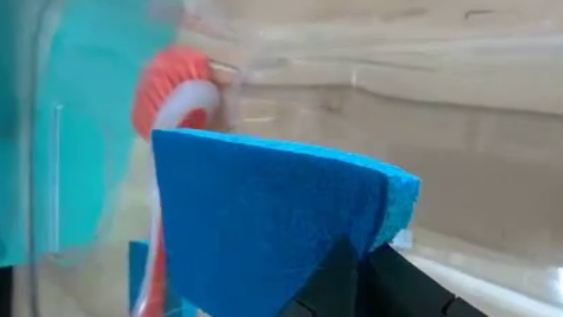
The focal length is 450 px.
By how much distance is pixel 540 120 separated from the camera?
0.165 metres

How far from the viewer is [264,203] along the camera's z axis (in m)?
0.129

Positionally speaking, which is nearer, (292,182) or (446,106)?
(292,182)

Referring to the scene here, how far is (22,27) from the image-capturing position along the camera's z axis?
0.438 meters

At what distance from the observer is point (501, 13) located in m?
0.175

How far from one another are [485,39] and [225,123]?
16.1cm

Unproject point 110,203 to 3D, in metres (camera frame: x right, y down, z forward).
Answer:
(-0.140, 0.038, 0.386)

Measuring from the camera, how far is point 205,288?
5.98 inches

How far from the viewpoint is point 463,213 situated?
0.184 meters

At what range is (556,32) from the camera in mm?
161

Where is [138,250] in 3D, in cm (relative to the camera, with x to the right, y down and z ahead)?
(-10.2, 6.7, 33.4)

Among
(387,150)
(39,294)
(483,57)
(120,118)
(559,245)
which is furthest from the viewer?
(39,294)

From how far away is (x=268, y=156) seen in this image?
12.9 centimetres

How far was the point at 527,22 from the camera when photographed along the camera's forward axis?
0.169 metres

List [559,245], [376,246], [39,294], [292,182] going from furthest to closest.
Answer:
[39,294], [559,245], [292,182], [376,246]

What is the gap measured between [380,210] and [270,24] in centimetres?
18.3

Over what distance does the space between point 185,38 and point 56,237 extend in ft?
0.649

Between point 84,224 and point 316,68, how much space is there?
10.18 inches

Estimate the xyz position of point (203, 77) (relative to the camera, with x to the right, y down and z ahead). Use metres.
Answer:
(-0.045, -0.048, 0.279)

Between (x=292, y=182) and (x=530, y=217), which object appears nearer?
(x=292, y=182)

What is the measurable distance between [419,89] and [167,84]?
151 mm

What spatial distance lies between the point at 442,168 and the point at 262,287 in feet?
0.330
